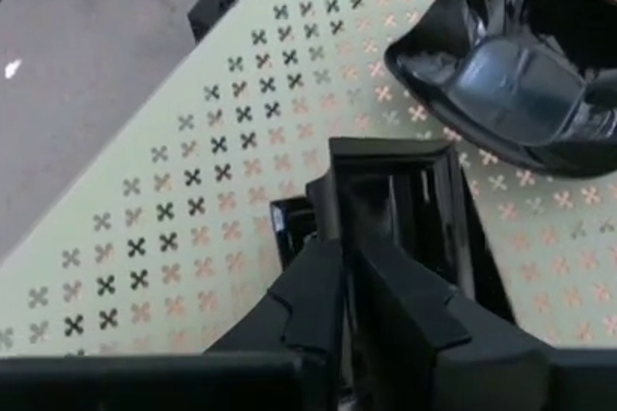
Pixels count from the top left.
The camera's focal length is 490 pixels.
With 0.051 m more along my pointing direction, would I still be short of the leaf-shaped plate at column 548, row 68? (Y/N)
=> Y
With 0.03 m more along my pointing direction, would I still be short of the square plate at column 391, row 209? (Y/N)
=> N
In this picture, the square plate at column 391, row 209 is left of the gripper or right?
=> Right
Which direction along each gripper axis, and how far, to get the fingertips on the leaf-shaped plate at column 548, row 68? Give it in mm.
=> Right: 81 mm; up: 28 mm; forward: 81 mm
